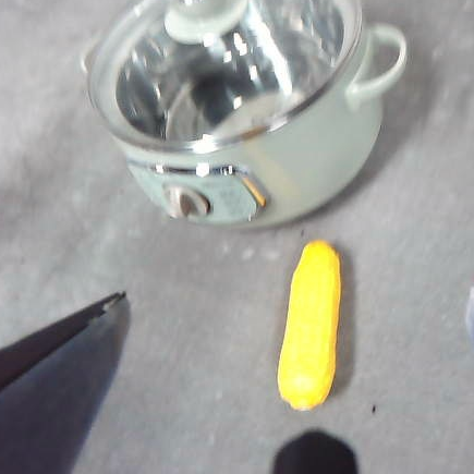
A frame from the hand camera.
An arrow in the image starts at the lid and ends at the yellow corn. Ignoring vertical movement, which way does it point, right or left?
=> Right.
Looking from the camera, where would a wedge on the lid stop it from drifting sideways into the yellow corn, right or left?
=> Right.
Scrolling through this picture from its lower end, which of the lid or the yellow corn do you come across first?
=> The yellow corn.
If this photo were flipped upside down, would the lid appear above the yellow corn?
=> No.
